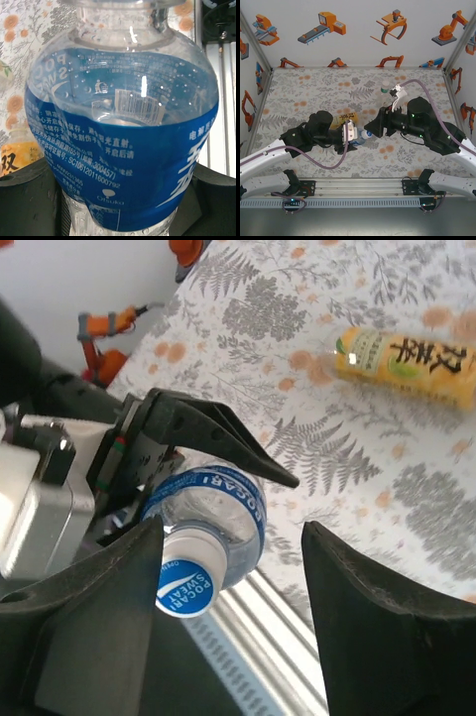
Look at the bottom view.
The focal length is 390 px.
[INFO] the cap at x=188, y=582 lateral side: Left.
